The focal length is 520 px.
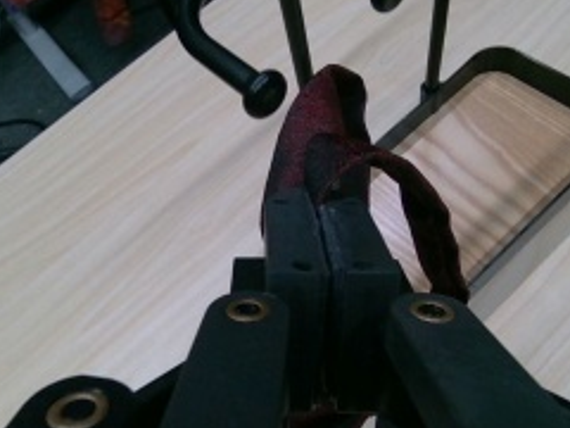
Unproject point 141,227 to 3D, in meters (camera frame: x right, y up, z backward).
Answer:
(-0.100, -0.009, -0.356)

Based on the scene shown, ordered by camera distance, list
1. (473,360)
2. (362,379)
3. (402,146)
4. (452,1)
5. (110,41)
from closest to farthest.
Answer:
1. (473,360)
2. (362,379)
3. (402,146)
4. (452,1)
5. (110,41)

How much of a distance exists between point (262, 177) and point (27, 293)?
18.0 centimetres

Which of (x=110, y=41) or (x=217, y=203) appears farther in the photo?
(x=110, y=41)

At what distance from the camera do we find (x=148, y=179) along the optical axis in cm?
37.6

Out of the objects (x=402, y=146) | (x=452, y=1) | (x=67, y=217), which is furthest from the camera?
(x=452, y=1)

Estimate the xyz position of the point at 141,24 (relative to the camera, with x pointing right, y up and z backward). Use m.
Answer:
(-0.417, 0.546, -1.503)

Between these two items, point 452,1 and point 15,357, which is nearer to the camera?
point 15,357

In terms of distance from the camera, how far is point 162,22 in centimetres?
148.4

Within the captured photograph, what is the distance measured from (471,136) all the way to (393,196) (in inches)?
2.49

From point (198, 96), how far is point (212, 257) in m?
0.144

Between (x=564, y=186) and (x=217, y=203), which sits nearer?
(x=564, y=186)

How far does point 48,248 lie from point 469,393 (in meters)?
0.359

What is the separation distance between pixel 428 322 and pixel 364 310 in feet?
0.041

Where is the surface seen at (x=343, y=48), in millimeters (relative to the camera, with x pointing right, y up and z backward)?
(44, 126, -400)

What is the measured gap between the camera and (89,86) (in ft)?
4.597

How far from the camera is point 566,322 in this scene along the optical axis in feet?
0.880

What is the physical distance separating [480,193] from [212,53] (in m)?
0.215

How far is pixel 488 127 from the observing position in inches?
12.79

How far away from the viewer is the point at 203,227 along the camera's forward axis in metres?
0.345

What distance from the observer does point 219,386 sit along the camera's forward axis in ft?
0.197

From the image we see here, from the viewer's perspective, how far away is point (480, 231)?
0.958ft

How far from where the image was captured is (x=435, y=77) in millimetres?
313
